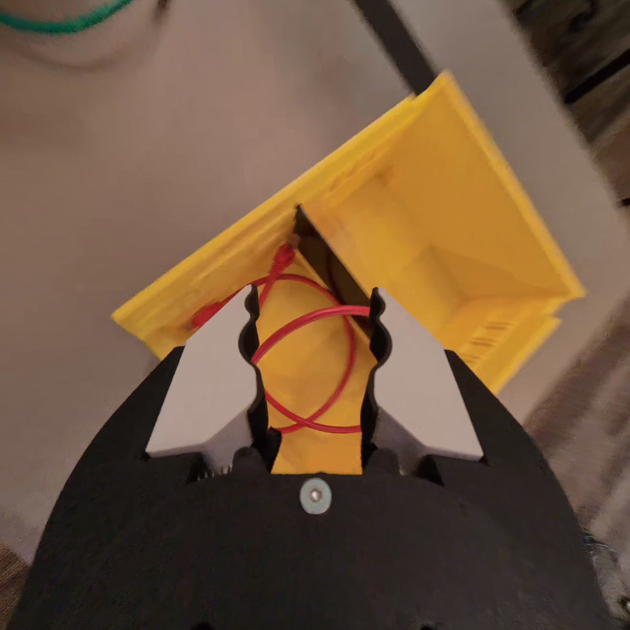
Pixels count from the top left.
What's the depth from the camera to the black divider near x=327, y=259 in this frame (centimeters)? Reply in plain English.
The black divider near x=327, y=259 is at a depth of 22.0 centimeters.
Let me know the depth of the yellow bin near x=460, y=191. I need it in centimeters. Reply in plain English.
The estimated depth of the yellow bin near x=460, y=191 from the camera is 23.9 centimeters.
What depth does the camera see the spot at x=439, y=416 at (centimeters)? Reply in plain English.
The spot at x=439, y=416 has a depth from the camera of 6.9 centimeters.
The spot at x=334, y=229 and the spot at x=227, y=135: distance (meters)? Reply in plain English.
From the spot at x=334, y=229 to the spot at x=227, y=135 it is 0.139 meters.
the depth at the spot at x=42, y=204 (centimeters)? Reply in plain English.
The camera is separated from the spot at x=42, y=204 by 22.5 centimeters.
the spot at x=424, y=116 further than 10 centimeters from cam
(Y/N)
Y
